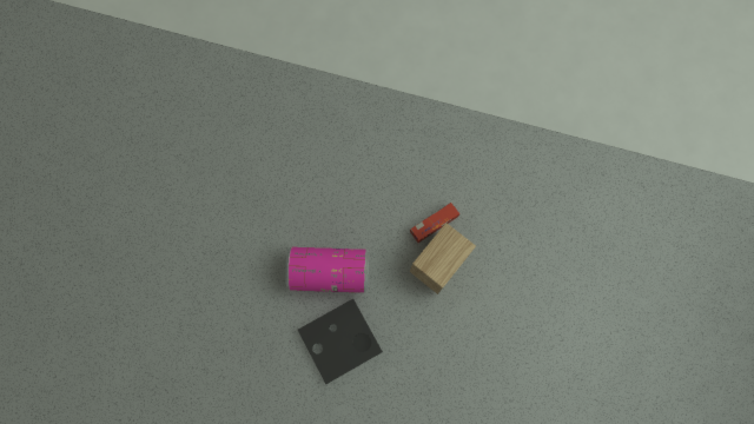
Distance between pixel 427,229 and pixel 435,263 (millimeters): 84mm
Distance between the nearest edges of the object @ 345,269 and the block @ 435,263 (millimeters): 65mm
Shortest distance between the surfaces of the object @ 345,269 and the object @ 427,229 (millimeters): 77mm
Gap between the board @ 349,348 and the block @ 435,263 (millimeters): 98mm
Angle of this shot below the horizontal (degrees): 75°
